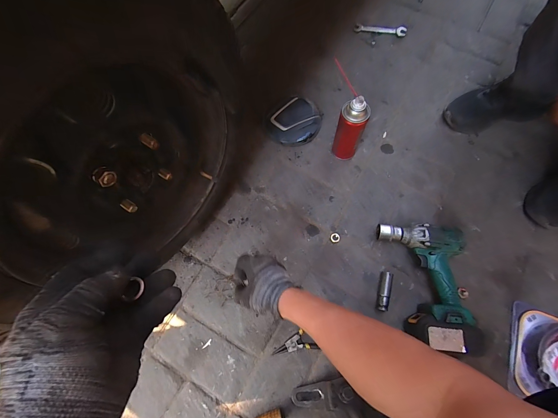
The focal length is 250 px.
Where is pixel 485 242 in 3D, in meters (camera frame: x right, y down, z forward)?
(0.467, 0.077, 0.573)

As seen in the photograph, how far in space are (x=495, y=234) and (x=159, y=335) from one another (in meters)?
0.770

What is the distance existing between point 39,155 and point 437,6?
1.084m

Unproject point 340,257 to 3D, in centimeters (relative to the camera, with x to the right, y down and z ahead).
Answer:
(13.7, 10.8, 56.7)

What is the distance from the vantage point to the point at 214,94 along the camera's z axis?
37.4 cm

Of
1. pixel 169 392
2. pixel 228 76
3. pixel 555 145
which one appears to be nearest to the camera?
pixel 228 76

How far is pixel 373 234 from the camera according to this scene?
0.572 m

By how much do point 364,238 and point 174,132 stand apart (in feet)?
1.444

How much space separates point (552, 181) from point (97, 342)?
0.843 meters

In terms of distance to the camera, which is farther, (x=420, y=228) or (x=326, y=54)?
(x=326, y=54)

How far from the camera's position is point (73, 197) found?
286mm

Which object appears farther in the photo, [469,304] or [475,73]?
[475,73]

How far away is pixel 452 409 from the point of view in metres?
0.235

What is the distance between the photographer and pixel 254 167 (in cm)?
64.2

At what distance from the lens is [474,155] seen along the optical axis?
644 millimetres

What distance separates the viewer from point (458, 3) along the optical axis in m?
0.785

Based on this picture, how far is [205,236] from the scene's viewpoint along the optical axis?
582 mm

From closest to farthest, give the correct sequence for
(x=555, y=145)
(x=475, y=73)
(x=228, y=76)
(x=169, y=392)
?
(x=228, y=76) < (x=169, y=392) < (x=555, y=145) < (x=475, y=73)

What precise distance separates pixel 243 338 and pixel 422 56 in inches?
35.51

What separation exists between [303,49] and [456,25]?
0.476 meters

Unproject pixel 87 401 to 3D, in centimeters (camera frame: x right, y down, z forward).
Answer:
(-11.2, 11.2, 14.8)

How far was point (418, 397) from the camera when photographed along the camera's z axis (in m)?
0.258

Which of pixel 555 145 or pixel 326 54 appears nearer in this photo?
pixel 555 145
